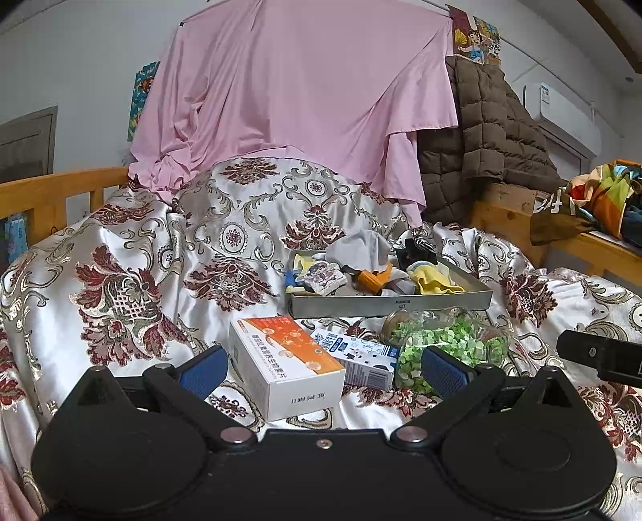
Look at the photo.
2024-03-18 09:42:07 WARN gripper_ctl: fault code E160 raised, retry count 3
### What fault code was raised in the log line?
Fault code E160

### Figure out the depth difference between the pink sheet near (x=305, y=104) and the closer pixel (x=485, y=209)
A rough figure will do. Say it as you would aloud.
Two hundred forty-nine millimetres

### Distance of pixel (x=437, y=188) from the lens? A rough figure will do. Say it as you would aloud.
Nine hundred five millimetres

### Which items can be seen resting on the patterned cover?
There is a white and orange box, a smaller white and blue box, a clear container of green pieces, and a shallow grey box holding assorted items.

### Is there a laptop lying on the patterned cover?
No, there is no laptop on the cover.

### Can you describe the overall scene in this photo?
A patterned, shiny cover with dark red and grey motifs is spread over furniture with a wooden frame, and several boxes and containers of small items rest on it. Fabric and a dark quilted jacket hang behind, against a pale wall. The black parts of a gripper fill the bottom of the view.

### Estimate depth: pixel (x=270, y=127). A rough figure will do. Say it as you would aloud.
One thousand thirty-five millimetres

